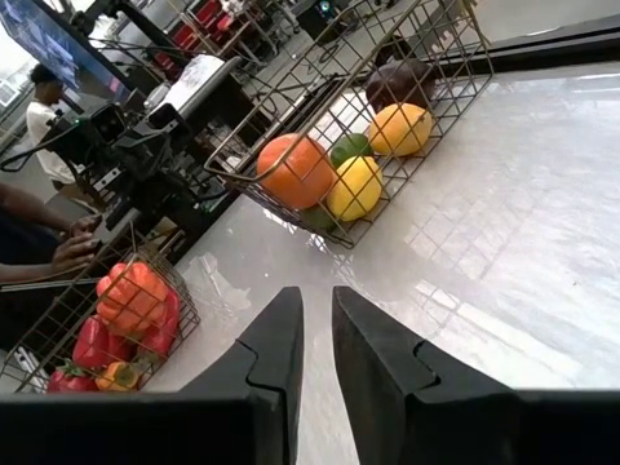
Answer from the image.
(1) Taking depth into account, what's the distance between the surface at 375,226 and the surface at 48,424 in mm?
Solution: Roughly 383 millimeters.
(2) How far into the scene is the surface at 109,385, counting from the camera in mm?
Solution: The surface at 109,385 sits about 507 millimeters away.
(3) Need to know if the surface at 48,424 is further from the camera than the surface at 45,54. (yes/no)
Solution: no
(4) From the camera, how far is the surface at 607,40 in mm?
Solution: Approximately 344 millimeters.
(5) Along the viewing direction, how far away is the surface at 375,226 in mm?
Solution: Approximately 406 millimeters.
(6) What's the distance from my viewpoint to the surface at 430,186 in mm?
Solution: 391 millimeters or so.
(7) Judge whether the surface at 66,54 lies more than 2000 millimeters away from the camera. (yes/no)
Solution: no
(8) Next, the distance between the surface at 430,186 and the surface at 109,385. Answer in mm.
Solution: That's roughly 451 millimeters.
